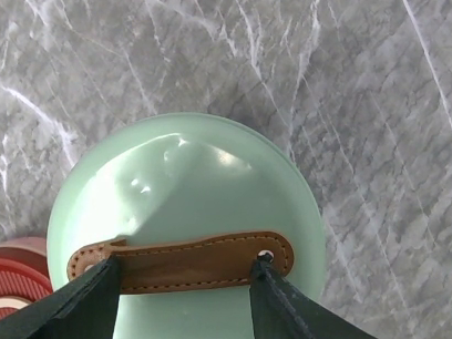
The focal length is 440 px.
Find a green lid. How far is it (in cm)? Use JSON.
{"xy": [176, 176], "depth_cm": 14.8}
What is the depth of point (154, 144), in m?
0.148
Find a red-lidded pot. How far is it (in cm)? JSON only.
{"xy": [1, 278], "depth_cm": 27.7}
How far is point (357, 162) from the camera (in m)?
0.304
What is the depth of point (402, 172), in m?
0.303
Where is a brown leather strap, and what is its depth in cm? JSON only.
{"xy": [216, 262], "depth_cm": 14.9}
